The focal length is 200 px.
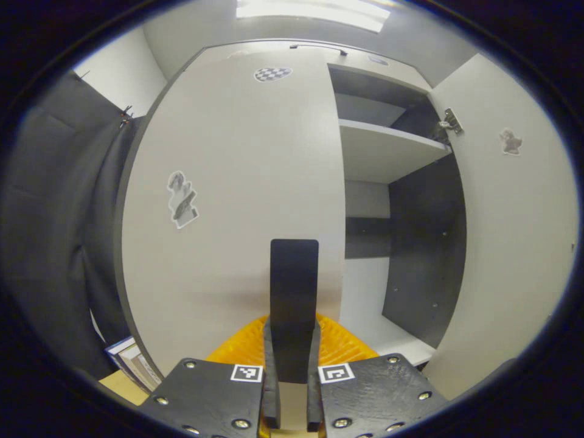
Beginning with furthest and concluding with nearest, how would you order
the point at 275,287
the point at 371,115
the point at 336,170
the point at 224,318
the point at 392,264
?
the point at 392,264 > the point at 371,115 > the point at 336,170 > the point at 224,318 > the point at 275,287

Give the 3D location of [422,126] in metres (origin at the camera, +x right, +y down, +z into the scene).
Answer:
(0.280, -0.226, 0.301)

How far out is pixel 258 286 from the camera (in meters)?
0.16

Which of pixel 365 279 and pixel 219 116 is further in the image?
pixel 365 279

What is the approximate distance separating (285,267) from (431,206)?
35.3 cm

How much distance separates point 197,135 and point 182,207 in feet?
0.32

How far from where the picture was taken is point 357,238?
1.589 ft

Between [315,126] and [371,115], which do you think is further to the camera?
[371,115]

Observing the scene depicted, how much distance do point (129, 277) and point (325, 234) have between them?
0.23m

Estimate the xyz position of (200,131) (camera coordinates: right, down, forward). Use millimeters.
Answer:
(-105, -116, 186)

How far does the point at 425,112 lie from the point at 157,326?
23.61 inches

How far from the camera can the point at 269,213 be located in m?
0.18

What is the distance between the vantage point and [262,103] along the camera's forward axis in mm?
195

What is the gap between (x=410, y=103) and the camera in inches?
11.49

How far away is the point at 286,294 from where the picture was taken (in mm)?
119

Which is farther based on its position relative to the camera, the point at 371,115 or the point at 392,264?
the point at 392,264

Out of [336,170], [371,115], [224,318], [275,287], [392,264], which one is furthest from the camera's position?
[392,264]

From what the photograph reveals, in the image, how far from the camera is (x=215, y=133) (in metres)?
0.19

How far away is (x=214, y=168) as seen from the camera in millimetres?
181

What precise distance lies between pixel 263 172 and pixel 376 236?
1.360ft

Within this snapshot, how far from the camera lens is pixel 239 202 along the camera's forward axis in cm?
17.7

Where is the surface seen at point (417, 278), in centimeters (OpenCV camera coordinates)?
(27.4, 14.6, 34.0)

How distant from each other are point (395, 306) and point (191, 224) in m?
0.50
